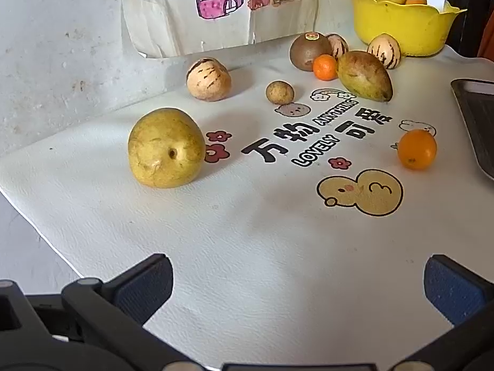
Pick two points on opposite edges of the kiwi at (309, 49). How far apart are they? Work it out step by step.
Real size ≈ 5.8 cm
Opposite edges: (292, 64), (325, 37)
Size in pixels = sqrt((325 - 292)^2 + (64 - 37)^2) = 43 px
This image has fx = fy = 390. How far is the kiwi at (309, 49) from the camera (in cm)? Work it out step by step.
Depth = focal length * real size / size in pixels = 390 * 5.8 / 43 = 52.6 cm
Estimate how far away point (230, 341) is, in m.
0.17
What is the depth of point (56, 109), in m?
0.31
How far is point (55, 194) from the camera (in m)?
0.24
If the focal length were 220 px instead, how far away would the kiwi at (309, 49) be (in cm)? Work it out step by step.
Depth = focal length * real size / size in pixels = 220 * 5.8 / 43 = 29.7 cm
